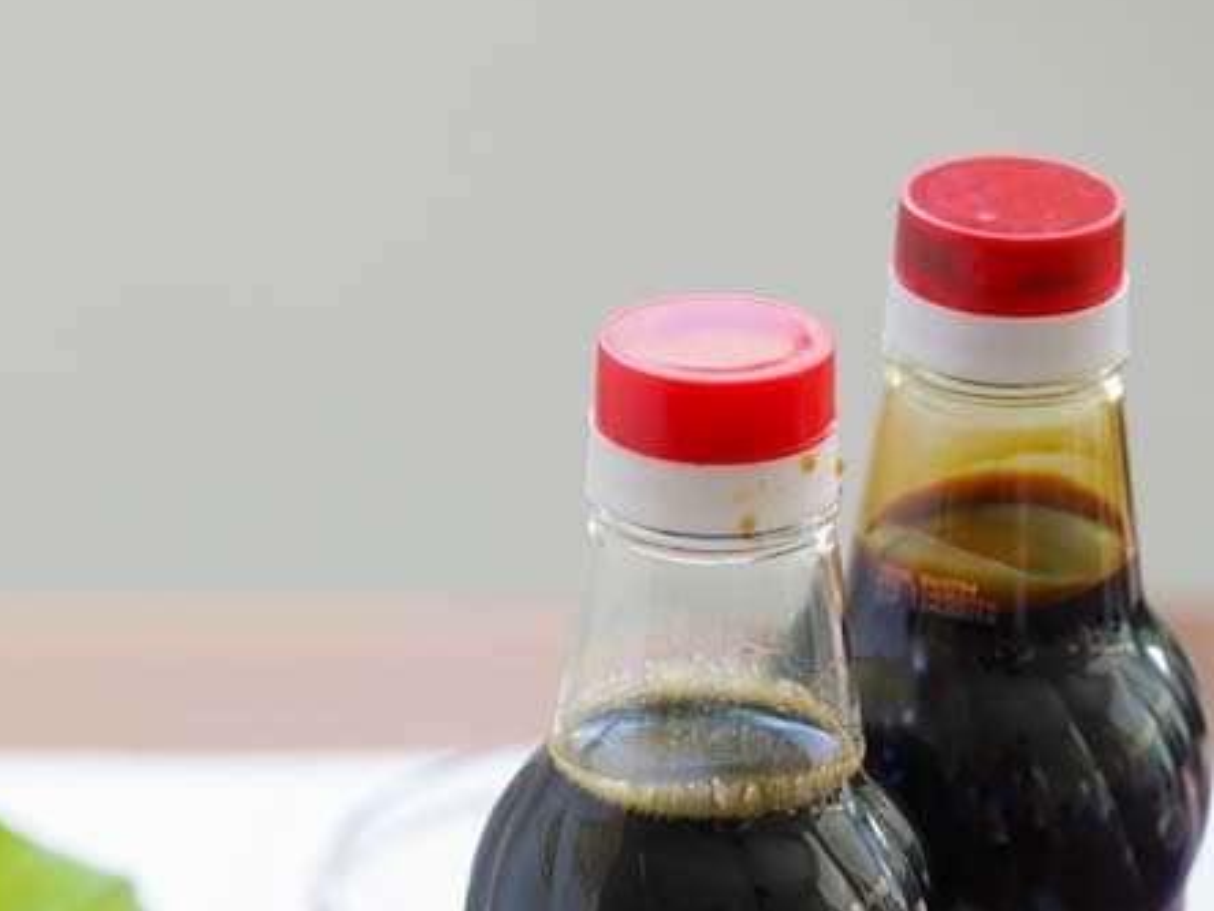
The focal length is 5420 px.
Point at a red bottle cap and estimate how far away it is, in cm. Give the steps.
Position in the image: (715, 381)
Edge pixels: (594, 381), (832, 381)
Apparent size = 832 - 594 = 238 px
True size ≈ 3.1 cm
Depth = focal length × true size / apparent size = 5420 × 3.1 / 238 = 70.6 cm
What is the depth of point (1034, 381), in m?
0.751
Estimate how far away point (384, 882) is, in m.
1.039
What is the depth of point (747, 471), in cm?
71.1
